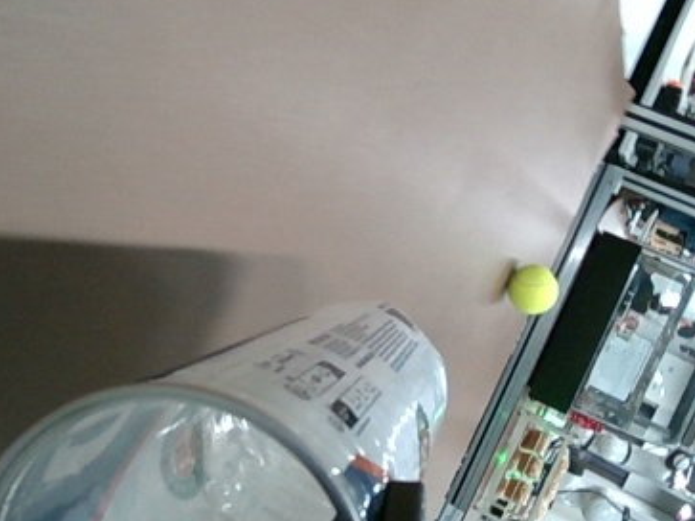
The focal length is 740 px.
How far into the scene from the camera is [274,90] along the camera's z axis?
0.294 meters

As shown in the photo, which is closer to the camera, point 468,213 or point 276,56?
point 276,56

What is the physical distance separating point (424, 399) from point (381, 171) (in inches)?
8.98

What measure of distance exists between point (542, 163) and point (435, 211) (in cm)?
34.3

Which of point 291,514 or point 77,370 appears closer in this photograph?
point 291,514

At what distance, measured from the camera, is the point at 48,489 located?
0.517ft

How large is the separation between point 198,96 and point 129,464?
0.125 m

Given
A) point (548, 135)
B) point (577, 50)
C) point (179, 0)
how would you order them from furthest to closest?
point (548, 135) > point (577, 50) > point (179, 0)

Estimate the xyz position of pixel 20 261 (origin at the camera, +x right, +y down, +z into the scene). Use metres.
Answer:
(-0.090, 0.000, 0.217)

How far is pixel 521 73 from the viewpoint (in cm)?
60.1

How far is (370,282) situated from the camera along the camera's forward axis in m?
0.487

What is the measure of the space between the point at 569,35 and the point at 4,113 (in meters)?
0.615

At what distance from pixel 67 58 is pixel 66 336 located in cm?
9.1

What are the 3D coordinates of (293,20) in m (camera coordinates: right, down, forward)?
(-0.020, -0.090, 0.284)

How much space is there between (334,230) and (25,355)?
19.5 cm

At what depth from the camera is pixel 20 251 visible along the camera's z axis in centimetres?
21.5

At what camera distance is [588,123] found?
101.8 centimetres

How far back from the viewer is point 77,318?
0.817ft

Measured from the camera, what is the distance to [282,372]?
6.30 inches

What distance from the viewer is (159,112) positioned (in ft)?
0.791

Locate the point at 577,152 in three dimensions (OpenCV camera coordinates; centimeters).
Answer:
(33.0, -15.5, 103.8)

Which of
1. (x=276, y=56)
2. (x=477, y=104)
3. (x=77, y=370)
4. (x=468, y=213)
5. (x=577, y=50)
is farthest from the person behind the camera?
(x=577, y=50)

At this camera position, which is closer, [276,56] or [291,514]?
[291,514]
